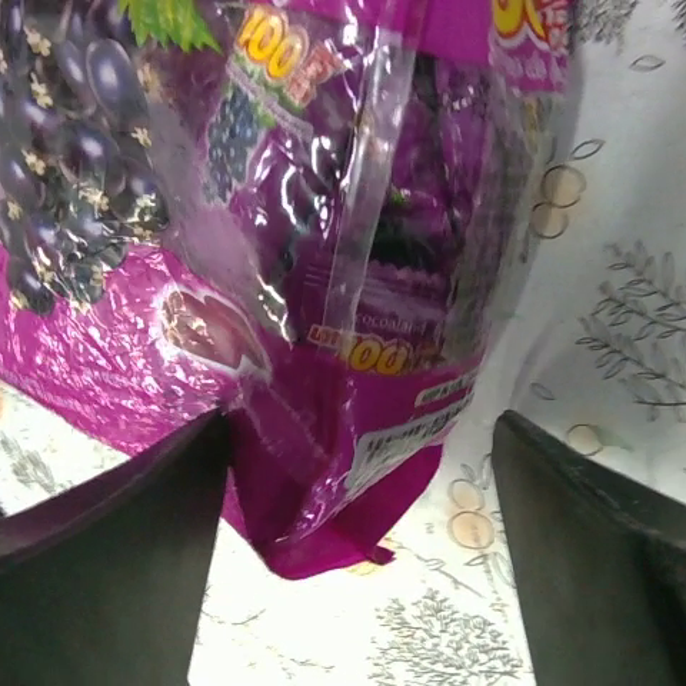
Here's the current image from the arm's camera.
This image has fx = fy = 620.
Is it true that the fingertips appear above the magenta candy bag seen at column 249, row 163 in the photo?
No.
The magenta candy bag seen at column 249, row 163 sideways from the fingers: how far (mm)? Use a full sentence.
In the left-right direction, the magenta candy bag is displaced from the claw by 17mm to the left.
